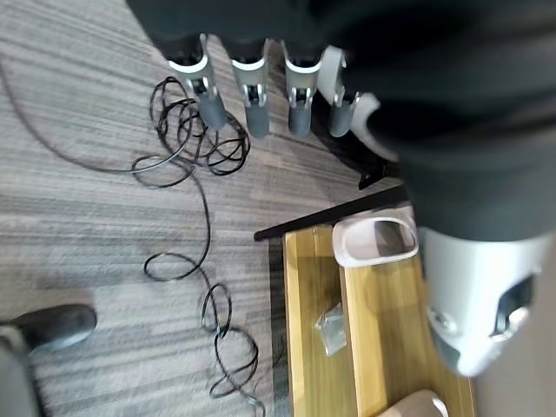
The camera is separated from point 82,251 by 50 cm.
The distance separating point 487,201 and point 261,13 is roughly 8 cm.
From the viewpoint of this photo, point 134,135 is 58 cm away.
